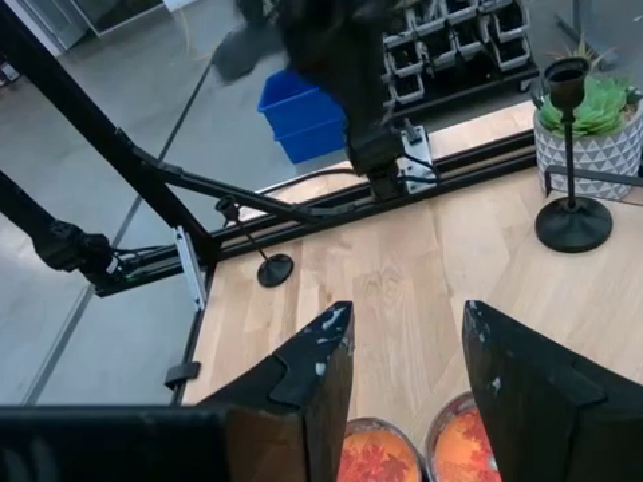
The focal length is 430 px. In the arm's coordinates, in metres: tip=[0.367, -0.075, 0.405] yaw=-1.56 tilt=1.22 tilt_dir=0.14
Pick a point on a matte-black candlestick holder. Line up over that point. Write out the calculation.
Matte-black candlestick holder: at (574, 220)
Where the gripper would land: below the picture
Gap right in the picture: about 0.120 m
Gap up in the picture: about 0.254 m
Picture right, in the arm's axes = (cos(yaw), sin(yaw)) = (cos(-1.56), sin(-1.56)) = (0.011, -1.000)
Picture up, in the arm's axes = (-sin(yaw), cos(yaw)) = (1.000, 0.011)
Move = gap right * picture right + gap up * picture up = 0.120 * (0.011, -1.000) + 0.254 * (1.000, 0.011) = (0.255, -0.117) m
New position = tip + move = (0.367, -0.075) + (0.255, -0.117) = (0.622, -0.192) m
Length of the move = sqrt(0.255^2 + (-0.117)^2) = 0.281 m
Lined up already (within 0.02 m)? 0.281 >= 0.02, so no
